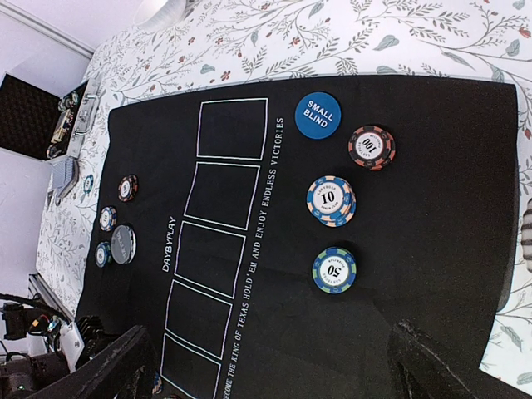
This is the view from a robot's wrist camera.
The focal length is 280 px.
<question>In order to align with the dark disc seen at (123, 244), should the arm translate left or right?</question>
<answer>left</answer>
<question>If we only count the gripper's forward direction, how far is the dark disc seen at (123, 244) from the fingertips?</question>
<answer>approximately 26.4cm</answer>
